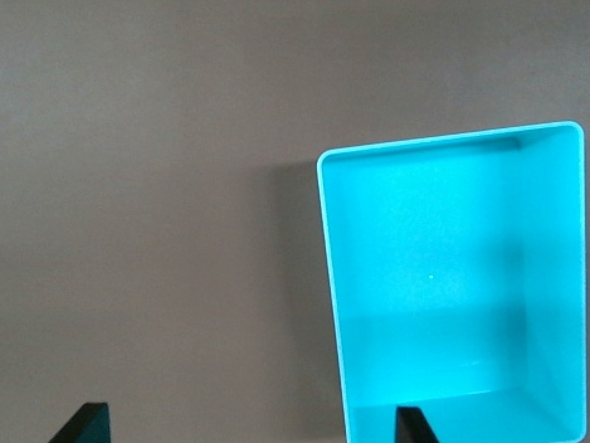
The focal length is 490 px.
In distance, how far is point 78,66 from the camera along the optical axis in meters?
0.512

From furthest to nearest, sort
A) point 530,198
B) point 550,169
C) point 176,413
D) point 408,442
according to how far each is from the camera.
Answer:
point 176,413
point 530,198
point 550,169
point 408,442

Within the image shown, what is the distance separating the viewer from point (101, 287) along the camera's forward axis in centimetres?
54.1

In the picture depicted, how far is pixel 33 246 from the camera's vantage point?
0.534 m

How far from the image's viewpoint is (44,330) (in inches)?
21.48

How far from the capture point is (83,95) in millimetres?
516

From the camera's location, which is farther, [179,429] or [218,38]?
[179,429]

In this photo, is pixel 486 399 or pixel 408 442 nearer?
pixel 408 442

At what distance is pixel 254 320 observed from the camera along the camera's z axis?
0.547 meters

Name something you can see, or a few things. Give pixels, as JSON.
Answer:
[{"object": "bin", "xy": [452, 144]}]

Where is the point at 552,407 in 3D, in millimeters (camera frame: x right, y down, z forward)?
(273, 196, 507)

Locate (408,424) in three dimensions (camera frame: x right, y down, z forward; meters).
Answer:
(0.031, 0.055, 0.131)

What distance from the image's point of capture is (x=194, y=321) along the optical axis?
0.547 metres

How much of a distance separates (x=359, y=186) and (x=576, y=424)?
32.0cm

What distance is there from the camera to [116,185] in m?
0.528

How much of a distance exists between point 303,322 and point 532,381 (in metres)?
0.268

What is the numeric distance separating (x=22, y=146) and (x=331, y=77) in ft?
1.116

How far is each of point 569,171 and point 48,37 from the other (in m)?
0.535
